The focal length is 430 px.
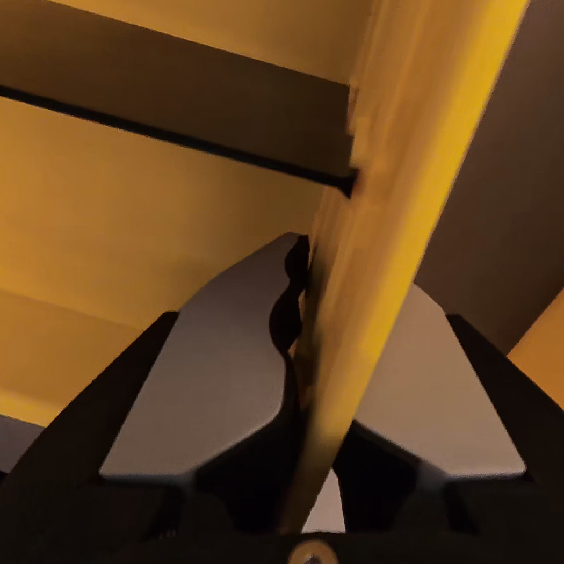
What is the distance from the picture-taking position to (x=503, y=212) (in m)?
0.146

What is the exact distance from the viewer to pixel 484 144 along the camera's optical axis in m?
0.135

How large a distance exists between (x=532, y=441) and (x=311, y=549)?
0.128ft

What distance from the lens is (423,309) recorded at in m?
0.095

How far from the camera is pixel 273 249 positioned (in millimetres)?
119

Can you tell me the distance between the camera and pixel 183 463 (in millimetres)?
68

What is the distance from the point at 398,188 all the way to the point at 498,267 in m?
0.126

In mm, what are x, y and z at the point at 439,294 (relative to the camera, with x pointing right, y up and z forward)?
(65, -5, 171)

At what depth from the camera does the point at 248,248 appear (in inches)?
6.90

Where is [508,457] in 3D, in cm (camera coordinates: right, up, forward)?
(3.5, -2.7, 6.4)

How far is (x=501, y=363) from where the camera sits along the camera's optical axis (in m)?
0.080

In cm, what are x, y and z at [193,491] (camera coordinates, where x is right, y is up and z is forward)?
(-1.2, -3.0, 6.5)

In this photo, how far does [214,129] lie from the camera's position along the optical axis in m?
0.089

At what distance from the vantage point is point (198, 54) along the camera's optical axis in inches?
5.02
